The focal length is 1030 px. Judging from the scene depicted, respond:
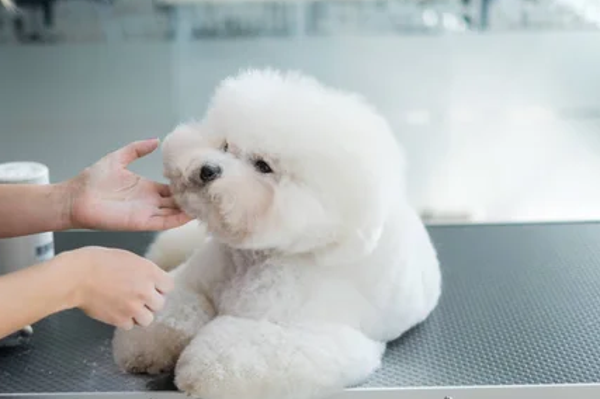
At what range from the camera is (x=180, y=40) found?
3.59m

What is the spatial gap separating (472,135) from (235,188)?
8.47ft

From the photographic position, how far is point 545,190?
363 centimetres

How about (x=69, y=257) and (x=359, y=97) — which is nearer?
(x=69, y=257)

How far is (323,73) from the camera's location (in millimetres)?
3613

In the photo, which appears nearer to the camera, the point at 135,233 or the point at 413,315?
the point at 413,315

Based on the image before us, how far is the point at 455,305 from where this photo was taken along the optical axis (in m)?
1.59

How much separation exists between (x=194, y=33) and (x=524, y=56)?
1.16 metres

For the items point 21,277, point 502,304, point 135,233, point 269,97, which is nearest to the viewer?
point 21,277

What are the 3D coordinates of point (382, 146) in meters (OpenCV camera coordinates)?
(0.10, -0.06, 1.27)

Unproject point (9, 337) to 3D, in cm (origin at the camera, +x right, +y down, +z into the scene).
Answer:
(-41, 19, 145)

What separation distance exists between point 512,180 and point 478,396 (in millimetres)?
2440

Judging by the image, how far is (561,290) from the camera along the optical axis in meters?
1.65

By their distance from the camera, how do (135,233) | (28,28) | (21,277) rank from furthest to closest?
(28,28) > (135,233) > (21,277)

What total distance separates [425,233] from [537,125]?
2.33 metres

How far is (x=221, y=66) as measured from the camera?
141 inches

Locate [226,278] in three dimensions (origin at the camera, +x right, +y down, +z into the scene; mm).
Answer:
(-102, 111, 1443)

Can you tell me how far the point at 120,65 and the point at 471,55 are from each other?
1.23 meters

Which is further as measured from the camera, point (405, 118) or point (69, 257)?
point (405, 118)

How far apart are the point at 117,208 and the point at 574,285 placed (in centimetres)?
77

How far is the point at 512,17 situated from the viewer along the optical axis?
3.59 meters

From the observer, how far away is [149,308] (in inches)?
44.8

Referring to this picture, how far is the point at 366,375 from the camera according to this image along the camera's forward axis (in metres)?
1.31
